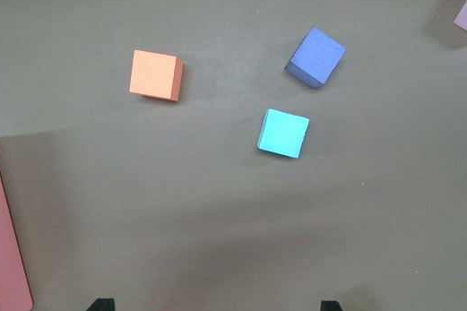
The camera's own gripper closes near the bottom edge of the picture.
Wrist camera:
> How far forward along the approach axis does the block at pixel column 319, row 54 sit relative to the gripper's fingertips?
~340 mm
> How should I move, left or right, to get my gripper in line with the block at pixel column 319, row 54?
Right
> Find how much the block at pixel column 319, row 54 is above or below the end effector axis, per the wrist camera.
205 mm up
